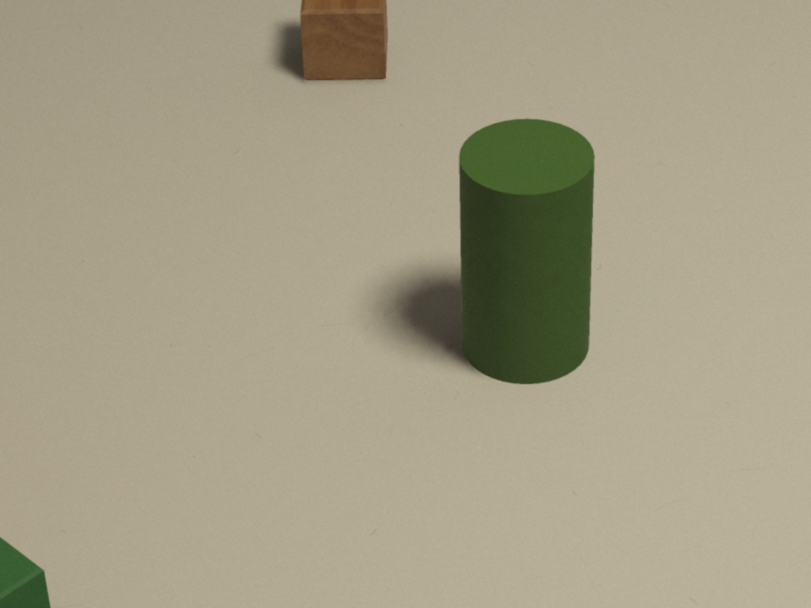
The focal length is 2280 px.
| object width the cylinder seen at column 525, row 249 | 1.8 in |
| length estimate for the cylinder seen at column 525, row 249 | 3.7 in |
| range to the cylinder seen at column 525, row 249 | 30.6 in |
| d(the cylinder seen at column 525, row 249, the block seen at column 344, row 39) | 8.6 in |
